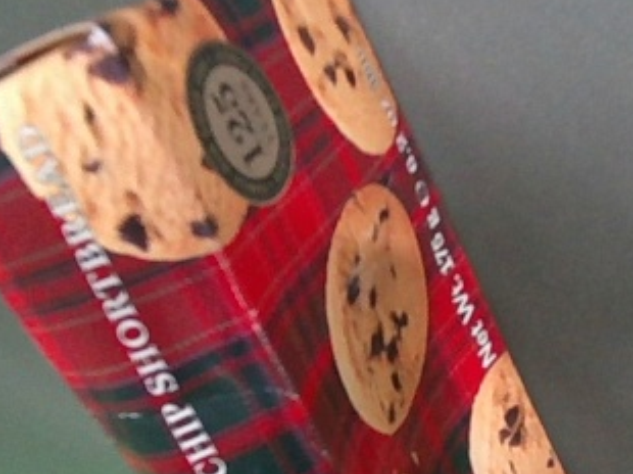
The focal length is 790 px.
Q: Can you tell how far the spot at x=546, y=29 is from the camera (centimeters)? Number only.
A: 16.6
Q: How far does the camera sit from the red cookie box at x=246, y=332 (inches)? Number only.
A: 4.5
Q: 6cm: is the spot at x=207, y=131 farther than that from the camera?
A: Yes
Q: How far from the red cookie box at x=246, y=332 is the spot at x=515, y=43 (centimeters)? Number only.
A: 9.4
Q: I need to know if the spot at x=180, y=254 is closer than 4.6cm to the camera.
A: No
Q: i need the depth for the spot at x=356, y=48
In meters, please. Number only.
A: 0.165
